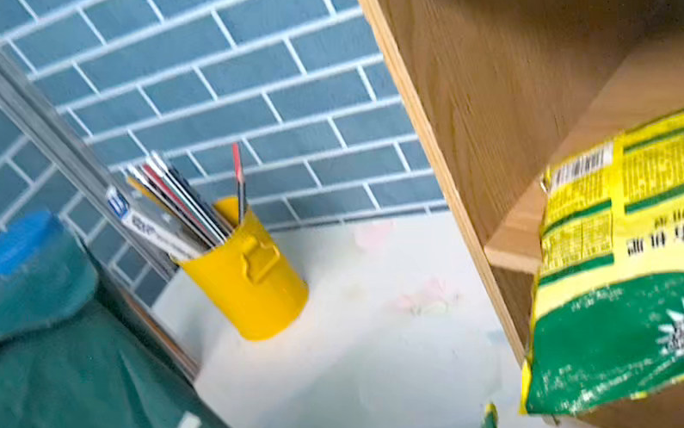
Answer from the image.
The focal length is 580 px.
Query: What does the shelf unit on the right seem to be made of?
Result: Wood
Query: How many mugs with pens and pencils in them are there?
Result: Just one
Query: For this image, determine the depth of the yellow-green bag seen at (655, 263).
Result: 21.7 centimeters.
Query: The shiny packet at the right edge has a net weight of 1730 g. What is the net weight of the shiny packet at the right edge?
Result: The packet's net weight is 1730 g.
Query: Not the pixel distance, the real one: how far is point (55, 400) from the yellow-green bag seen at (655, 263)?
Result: 21.1 centimeters.
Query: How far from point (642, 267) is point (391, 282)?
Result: 41.3 centimeters.
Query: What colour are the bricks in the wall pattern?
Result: Greyish blue
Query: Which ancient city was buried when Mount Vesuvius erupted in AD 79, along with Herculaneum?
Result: The city of Pompeii was buried in that eruption.
